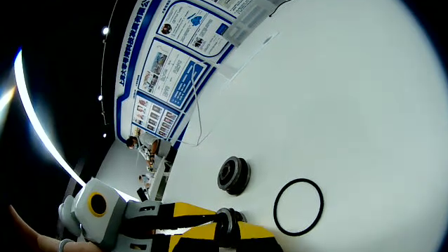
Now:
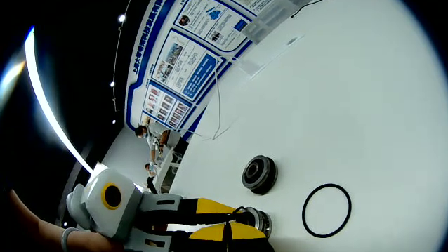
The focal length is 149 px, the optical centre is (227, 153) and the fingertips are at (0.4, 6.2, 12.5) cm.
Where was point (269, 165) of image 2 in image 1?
[240, 166]
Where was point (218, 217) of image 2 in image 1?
[195, 219]
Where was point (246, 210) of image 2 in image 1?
[220, 211]
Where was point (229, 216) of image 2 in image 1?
[205, 217]
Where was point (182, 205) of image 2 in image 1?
[162, 210]
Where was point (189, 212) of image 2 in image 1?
[167, 216]
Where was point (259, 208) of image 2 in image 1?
[234, 208]
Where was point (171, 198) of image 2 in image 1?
[152, 204]
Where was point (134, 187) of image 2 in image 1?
[118, 196]
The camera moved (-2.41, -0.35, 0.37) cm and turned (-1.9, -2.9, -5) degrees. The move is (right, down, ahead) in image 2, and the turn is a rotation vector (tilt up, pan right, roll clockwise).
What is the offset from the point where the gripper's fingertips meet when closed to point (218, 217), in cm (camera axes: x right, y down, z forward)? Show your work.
Match in image 1: (195, 219)
Lens distortion: too large to triangulate
Depth by eye ~ 14.1 cm
Right of the camera ~ -0.9 cm
Down from the camera ~ 6.5 cm
From the fingertips = (right, down, depth) - fingertips = (-0.9, 6.5, 14.1) - (0.4, 6.2, 12.5) = (-1.3, 0.3, 1.6) cm
If I closed now, would that point be between the fingertips? no
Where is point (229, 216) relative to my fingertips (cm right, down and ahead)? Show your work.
Match in image 1: (205, 217)
Lens distortion: too large to triangulate
Depth by eye ~ 14.0 cm
Right of the camera ~ 0.3 cm
Down from the camera ~ 6.3 cm
From the fingertips = (right, down, depth) - fingertips = (0.3, 6.3, 14.0) - (0.4, 6.2, 12.5) = (-0.1, 0.1, 1.5) cm
If I closed now, would that point be between the fingertips? maybe
